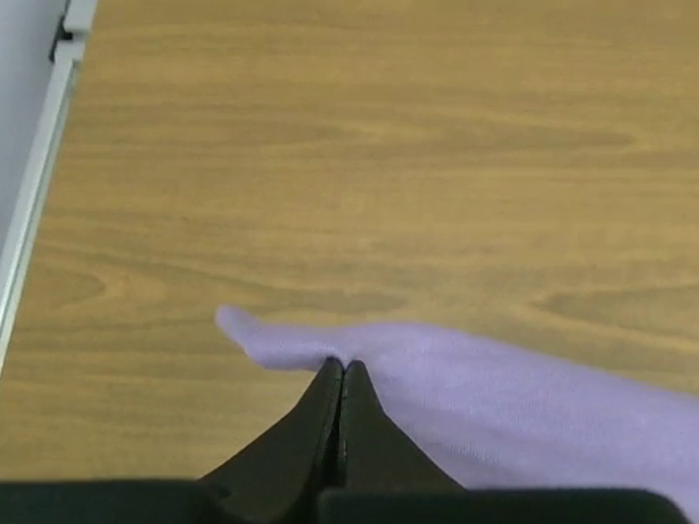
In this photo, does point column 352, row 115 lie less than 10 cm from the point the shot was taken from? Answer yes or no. no
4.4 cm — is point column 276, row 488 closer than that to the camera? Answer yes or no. no
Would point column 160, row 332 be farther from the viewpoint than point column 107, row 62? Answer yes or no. no
